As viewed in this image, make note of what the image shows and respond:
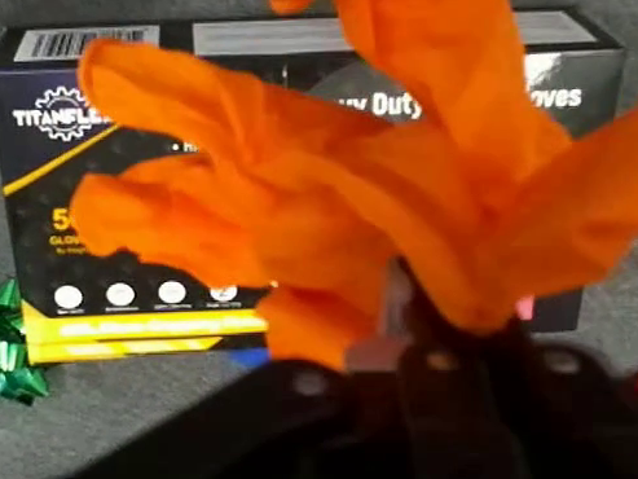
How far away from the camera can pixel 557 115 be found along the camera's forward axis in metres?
0.366

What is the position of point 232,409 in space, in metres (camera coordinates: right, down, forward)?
(-0.010, 0.020, 0.114)

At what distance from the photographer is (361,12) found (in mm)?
156

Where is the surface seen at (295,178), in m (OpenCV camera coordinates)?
(-0.004, -0.011, 0.162)

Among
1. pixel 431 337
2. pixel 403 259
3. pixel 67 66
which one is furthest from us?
pixel 67 66

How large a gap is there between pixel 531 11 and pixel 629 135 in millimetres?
282

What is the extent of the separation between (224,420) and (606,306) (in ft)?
1.338

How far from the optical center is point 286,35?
0.367 metres

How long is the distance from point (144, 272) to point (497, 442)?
0.954 ft

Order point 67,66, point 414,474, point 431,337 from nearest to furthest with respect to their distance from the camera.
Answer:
1. point 414,474
2. point 431,337
3. point 67,66

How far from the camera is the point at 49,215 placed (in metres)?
0.364

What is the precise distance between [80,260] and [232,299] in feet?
0.207

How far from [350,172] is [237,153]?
0.024 m

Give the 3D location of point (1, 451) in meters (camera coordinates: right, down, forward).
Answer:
(-0.166, 0.110, 0.492)

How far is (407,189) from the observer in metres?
0.150

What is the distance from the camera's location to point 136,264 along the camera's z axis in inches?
14.87

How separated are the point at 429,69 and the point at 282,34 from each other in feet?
0.731

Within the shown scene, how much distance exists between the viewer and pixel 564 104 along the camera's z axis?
364 millimetres

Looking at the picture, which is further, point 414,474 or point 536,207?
point 536,207

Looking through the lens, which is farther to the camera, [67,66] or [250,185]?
[67,66]

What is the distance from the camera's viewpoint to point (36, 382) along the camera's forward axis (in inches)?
17.81

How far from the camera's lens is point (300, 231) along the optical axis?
6.57 inches

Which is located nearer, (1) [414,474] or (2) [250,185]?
(1) [414,474]
